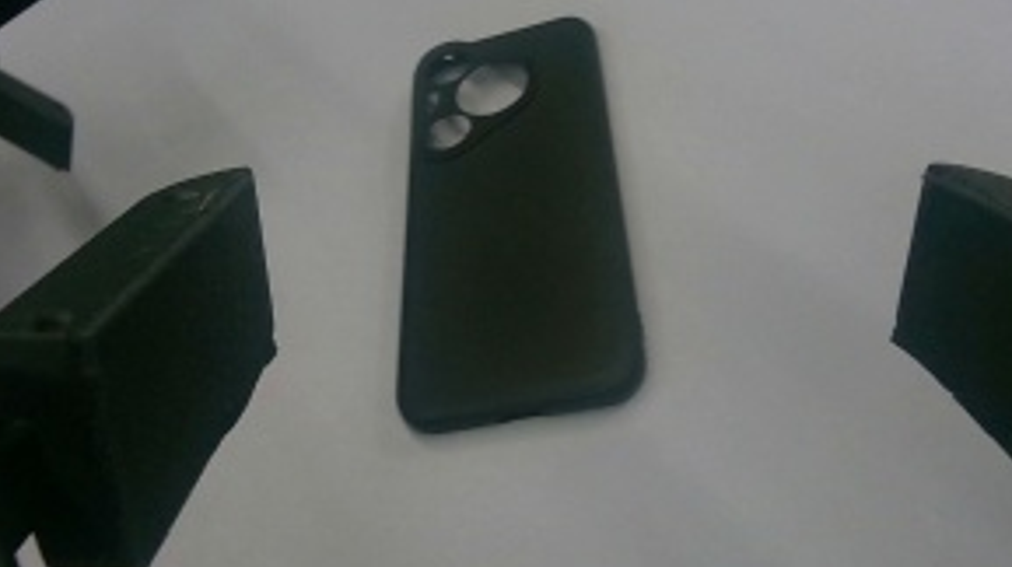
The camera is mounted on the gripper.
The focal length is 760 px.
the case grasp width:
7.6 centimeters.
